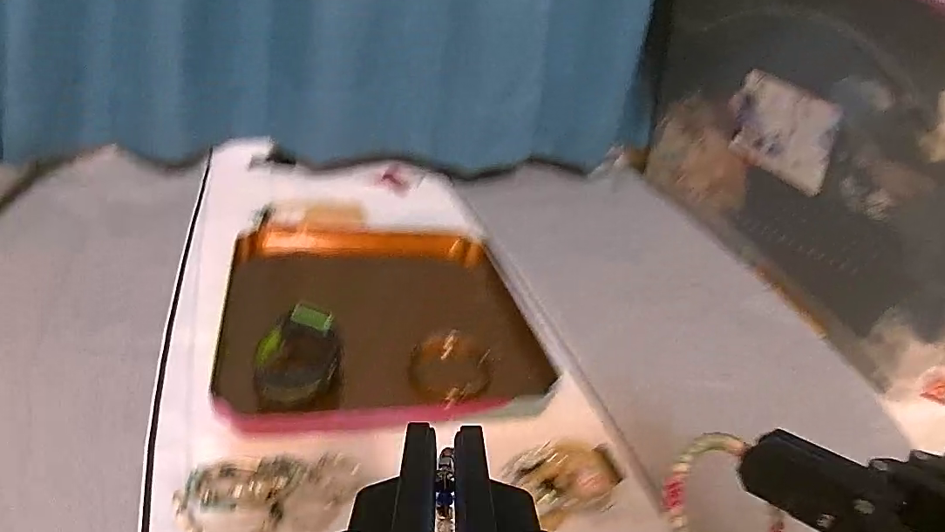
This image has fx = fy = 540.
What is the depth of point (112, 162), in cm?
64.8
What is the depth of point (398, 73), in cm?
63.9
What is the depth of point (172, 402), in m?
0.342
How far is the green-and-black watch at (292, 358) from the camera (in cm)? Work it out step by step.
True span ≈ 6.5 cm
Opposite edges: (253, 358), (342, 358)
Span in the image = 342 - 253 = 89 px
Distance from the camera = focal length · true span / span in the image = 540 · 6.5 / 89 = 39.4 cm
